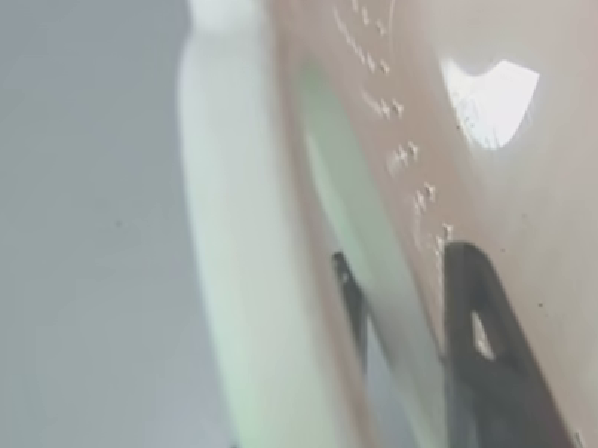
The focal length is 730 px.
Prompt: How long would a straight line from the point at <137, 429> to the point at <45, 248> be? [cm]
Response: 14.3

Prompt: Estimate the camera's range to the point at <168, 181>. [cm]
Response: 52.1

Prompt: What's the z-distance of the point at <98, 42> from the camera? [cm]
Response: 52.0

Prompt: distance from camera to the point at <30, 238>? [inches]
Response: 21.3

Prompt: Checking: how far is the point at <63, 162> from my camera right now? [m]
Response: 0.532

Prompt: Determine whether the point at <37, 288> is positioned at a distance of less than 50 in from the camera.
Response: Yes.

